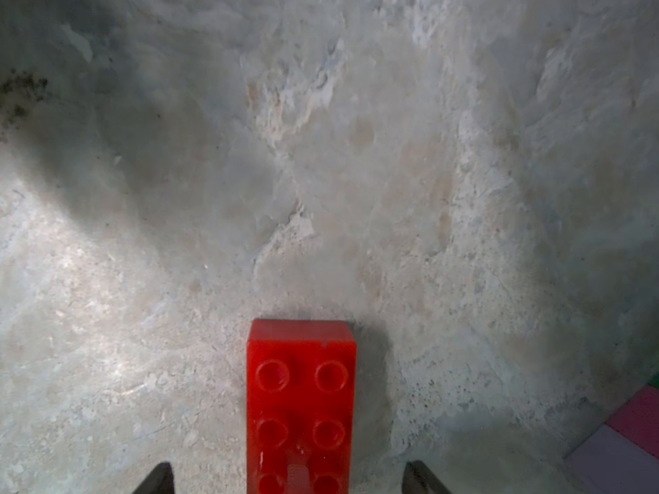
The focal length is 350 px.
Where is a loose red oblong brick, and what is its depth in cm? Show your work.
Pixel: (299, 420)
Edges: (246, 434), (351, 434)
Span in the image = 351 - 246 = 105 px
Real span: about 3.1 cm
Distance from the camera = focal length * real span / span in the image = 350 * 3.1 / 105 = 10.3 cm
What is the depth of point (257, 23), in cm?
10.4
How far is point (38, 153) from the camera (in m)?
0.108
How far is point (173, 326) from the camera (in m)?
0.118
